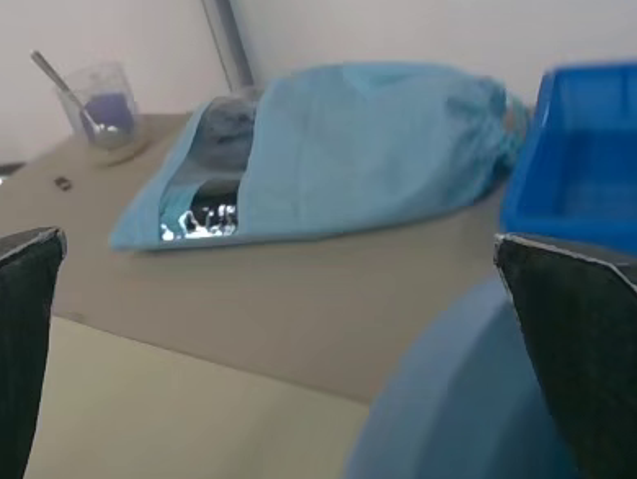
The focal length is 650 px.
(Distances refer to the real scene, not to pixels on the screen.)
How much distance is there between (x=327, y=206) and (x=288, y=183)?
4.4cm

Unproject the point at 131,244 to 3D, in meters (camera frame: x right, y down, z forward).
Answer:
(-0.170, 0.005, 0.573)

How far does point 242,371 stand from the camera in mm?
446

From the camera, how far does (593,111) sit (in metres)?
0.588

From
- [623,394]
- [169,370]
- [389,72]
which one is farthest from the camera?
[389,72]

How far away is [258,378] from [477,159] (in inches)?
9.71

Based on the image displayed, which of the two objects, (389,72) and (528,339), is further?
(389,72)

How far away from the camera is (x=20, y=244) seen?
83 mm

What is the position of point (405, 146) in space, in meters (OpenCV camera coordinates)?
(0.070, -0.076, 0.536)

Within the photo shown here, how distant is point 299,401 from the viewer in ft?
1.358

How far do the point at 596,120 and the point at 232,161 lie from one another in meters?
0.324

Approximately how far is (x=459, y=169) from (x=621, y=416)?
17.93 inches

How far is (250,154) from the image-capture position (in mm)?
599

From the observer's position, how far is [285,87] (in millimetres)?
659

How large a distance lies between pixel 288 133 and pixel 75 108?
32.8cm

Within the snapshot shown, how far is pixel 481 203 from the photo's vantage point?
21.54 inches

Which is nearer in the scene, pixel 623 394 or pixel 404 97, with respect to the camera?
pixel 623 394

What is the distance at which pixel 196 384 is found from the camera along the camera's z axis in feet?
1.452

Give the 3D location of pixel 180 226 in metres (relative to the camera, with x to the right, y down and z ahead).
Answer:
(-0.123, -0.011, 0.563)

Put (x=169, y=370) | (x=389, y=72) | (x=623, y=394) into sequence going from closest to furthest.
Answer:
(x=623, y=394), (x=169, y=370), (x=389, y=72)

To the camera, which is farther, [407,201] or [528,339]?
[407,201]

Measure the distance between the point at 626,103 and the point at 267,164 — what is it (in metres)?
0.311

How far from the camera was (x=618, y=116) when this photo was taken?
0.583m
